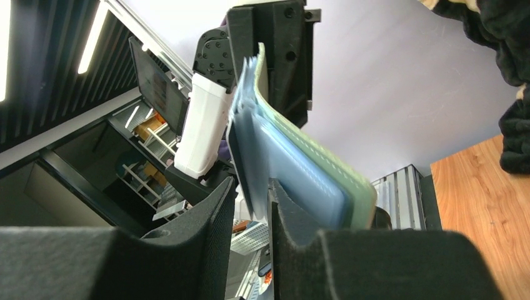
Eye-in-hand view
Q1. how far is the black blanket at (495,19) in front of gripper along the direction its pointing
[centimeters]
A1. 29.7 centimeters.

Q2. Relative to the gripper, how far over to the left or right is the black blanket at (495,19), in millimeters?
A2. Estimate: 330 millimeters right.

